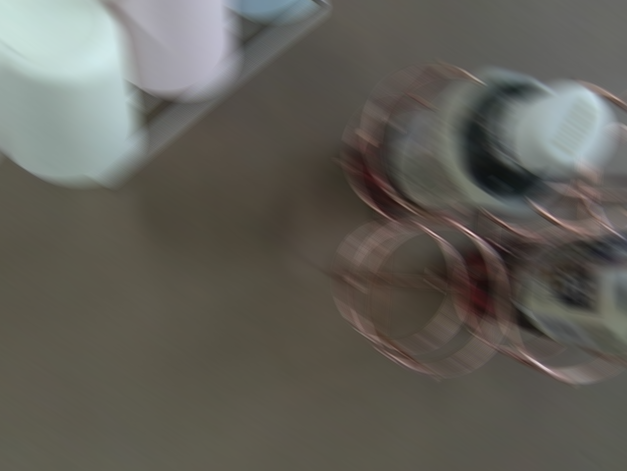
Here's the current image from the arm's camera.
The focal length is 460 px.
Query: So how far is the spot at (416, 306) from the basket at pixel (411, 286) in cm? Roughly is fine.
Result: 2 cm
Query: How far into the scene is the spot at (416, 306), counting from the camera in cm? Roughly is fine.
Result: 38 cm
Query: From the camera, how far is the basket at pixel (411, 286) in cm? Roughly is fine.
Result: 38 cm
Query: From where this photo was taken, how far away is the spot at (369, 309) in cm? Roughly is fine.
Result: 37 cm
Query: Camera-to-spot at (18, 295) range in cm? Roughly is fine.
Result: 34 cm
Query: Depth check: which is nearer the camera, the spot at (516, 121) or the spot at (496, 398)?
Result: The spot at (516, 121)
